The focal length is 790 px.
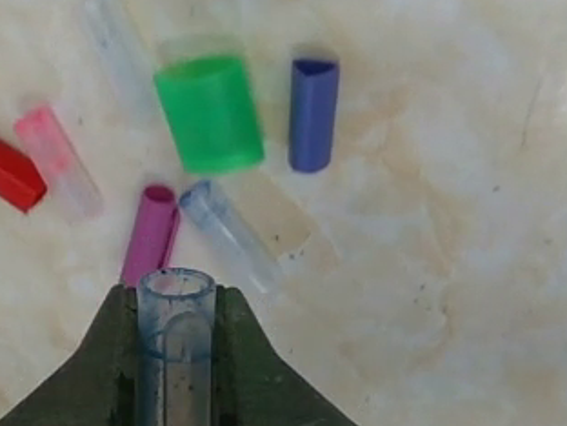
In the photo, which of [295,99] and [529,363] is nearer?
[295,99]

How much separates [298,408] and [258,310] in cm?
17.8

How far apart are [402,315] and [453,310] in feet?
0.051

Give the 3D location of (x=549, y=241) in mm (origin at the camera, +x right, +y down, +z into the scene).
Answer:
(71, 8, 225)

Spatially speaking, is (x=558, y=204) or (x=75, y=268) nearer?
(x=558, y=204)

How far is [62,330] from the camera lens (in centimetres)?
30.3

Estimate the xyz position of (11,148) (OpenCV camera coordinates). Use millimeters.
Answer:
(-93, -22, 258)

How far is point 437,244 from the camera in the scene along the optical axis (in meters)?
0.235

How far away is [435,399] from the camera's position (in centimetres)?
26.7

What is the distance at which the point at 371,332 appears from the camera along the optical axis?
25.9cm

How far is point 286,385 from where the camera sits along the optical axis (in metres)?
0.096

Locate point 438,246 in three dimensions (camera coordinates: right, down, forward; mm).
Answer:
(44, 10, 235)

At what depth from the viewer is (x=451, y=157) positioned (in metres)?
0.219

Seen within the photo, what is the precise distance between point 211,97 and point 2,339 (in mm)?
166

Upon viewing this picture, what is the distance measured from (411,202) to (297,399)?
0.144 meters

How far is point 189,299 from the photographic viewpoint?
125 mm

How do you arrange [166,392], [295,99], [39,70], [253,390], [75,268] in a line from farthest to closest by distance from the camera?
[75,268]
[39,70]
[295,99]
[166,392]
[253,390]

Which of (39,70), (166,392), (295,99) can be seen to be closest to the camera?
(166,392)

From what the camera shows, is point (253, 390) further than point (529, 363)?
No

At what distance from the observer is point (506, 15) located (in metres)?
0.195

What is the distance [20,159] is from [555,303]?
17.2cm

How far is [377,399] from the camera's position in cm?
27.4
